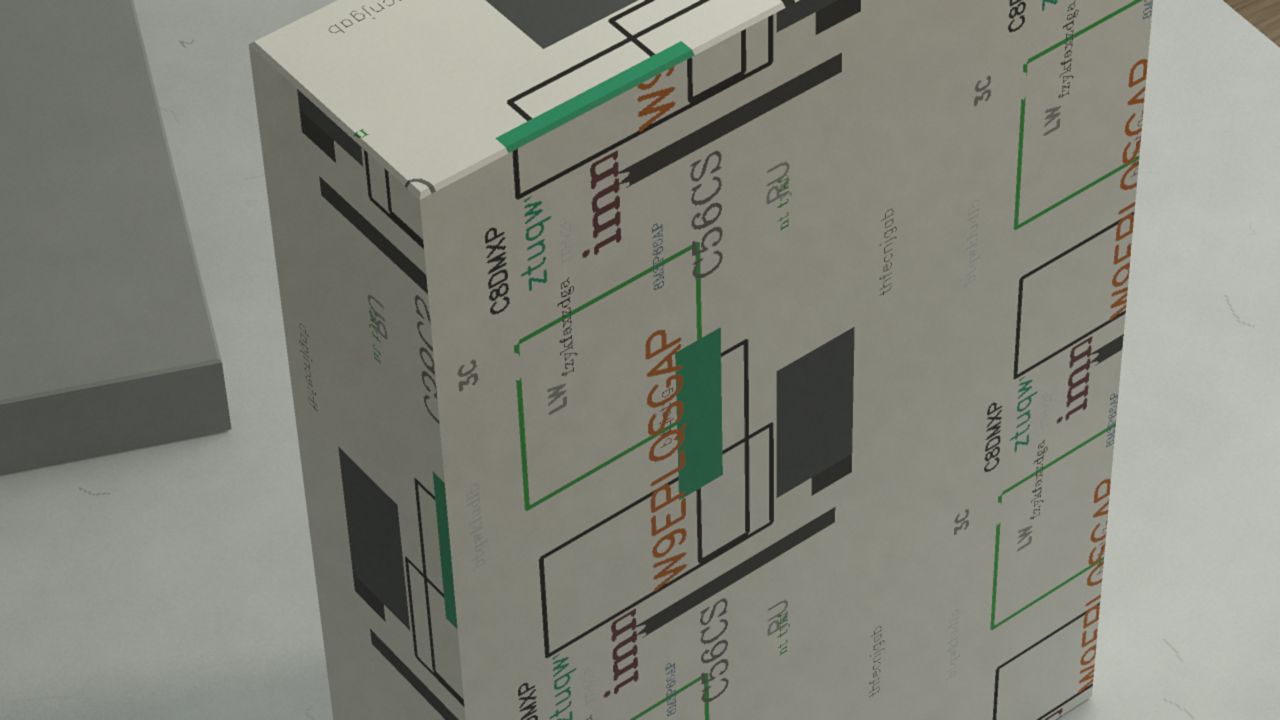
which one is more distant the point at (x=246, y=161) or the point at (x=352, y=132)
The point at (x=246, y=161).
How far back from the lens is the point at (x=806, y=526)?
79.0 cm.
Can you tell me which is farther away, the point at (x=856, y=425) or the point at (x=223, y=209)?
The point at (x=223, y=209).
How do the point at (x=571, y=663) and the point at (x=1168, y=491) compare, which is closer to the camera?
The point at (x=571, y=663).
